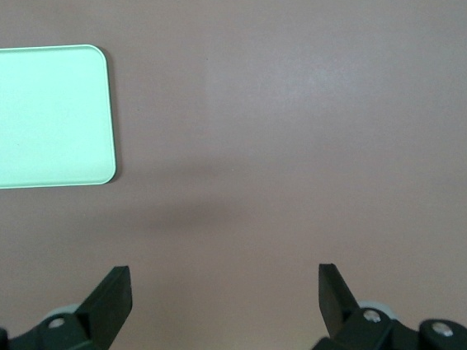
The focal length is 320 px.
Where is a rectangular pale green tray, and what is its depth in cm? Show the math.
Position in the image: (47, 121)
Opposite edges: (42, 46), (48, 186)
Size in pixels = √((48 - 42)² + (186 - 46)²) = 140 px
Physical size ≈ 26.8 cm
Depth = focal length × physical size / size in pixels = 320 × 26.8 / 140 = 61.3 cm
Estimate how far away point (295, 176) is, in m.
0.63
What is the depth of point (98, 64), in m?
0.60
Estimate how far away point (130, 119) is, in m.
0.62
